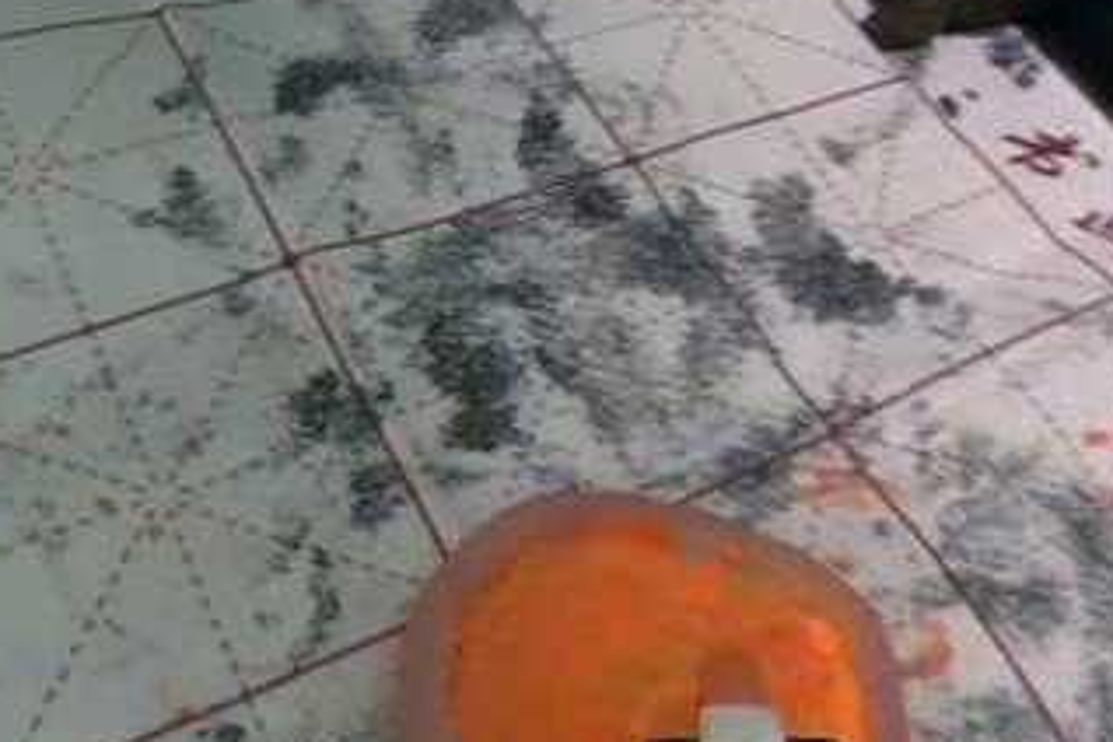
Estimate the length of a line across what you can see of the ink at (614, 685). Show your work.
True size ≈ 10.1 cm
Opposite edges: (398, 727), (883, 634)
Size in pixels = √((883 - 398)² + (727 - 634)²) = 494 px
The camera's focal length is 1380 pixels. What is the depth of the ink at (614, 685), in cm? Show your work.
Distance = focal length · true size / size in pixels = 1380 · 10.1 / 494 = 28.2 cm
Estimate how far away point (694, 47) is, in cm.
41.3
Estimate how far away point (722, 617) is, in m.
0.282
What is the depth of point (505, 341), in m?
0.336
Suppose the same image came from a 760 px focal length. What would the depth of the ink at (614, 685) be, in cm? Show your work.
Distance = focal length · true size / size in pixels = 760 · 10.1 / 494 = 15.5 cm
